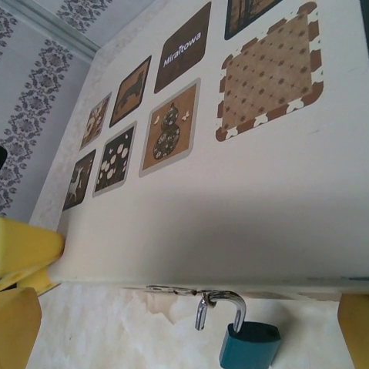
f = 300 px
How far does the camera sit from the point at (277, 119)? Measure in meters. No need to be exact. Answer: 0.09 m or so.
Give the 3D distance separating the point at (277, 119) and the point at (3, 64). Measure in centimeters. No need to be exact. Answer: About 77 cm.
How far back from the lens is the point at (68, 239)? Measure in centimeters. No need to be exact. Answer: Roughly 19 cm from the viewpoint.
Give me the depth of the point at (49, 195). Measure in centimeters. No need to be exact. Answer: About 59 cm.
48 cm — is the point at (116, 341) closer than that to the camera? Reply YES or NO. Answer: YES
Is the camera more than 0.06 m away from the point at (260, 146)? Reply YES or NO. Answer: YES
